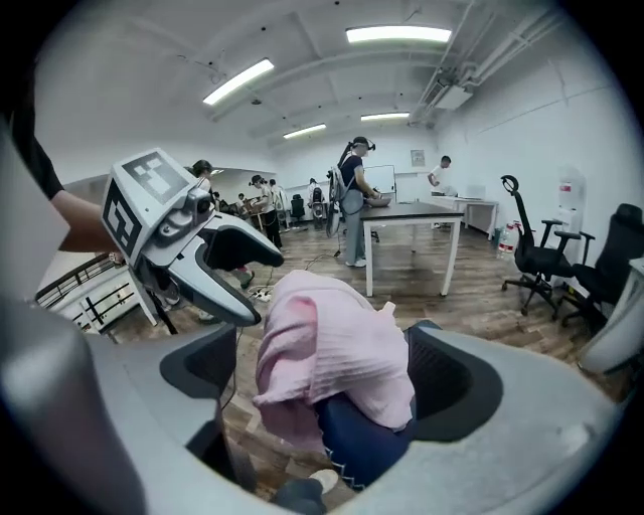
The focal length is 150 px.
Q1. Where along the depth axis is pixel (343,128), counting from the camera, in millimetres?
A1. about 3903 millimetres

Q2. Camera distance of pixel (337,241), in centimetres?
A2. about 297.8 centimetres

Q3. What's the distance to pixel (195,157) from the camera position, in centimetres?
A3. about 233.7 centimetres

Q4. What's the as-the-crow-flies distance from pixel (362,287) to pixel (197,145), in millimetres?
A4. about 4123 millimetres

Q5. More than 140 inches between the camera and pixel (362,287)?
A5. no

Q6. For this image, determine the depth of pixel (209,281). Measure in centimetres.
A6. about 11.4 centimetres

